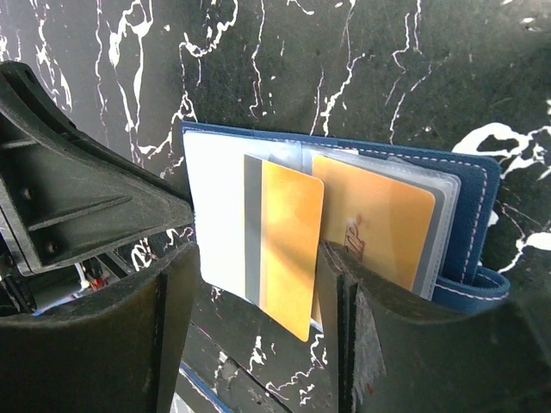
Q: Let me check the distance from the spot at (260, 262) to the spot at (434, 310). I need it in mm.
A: 113 mm
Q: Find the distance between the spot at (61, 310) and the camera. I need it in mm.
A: 74 mm
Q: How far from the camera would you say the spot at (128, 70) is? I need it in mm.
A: 212 mm
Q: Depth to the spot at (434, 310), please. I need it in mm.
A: 72 mm
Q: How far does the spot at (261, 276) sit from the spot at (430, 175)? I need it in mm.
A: 100 mm
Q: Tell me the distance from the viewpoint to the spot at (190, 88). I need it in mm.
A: 183 mm
